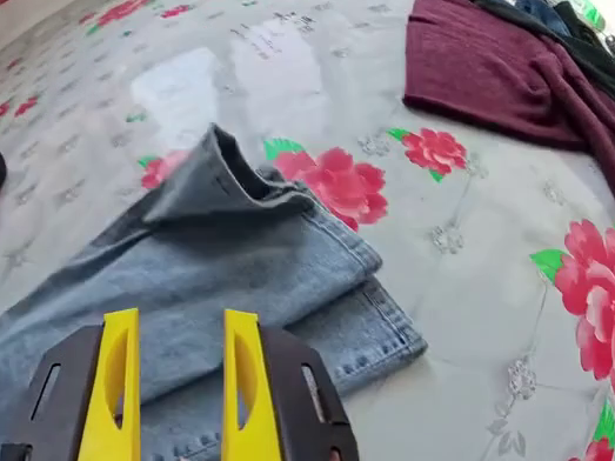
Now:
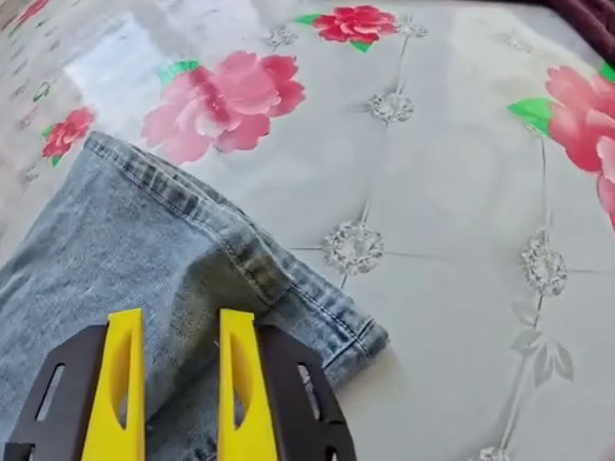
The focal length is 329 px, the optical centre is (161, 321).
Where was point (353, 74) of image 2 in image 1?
[425, 201]
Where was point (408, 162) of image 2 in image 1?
[449, 288]
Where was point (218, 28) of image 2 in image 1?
[313, 113]
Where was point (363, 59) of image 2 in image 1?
[435, 188]
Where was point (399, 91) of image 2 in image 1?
[456, 226]
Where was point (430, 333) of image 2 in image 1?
[439, 412]
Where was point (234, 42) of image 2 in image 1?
[333, 137]
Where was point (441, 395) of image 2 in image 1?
[439, 453]
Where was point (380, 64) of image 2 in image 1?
[447, 197]
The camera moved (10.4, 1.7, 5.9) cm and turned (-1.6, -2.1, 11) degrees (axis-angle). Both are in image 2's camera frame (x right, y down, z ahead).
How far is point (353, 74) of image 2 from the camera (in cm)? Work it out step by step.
Same point in image 1: (425, 201)
Lens distortion: too large to triangulate
Depth ≈ 20.5 cm
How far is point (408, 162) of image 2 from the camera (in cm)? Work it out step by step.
Same point in image 1: (449, 288)
Lens distortion: too large to triangulate
Depth ≈ 17.2 cm
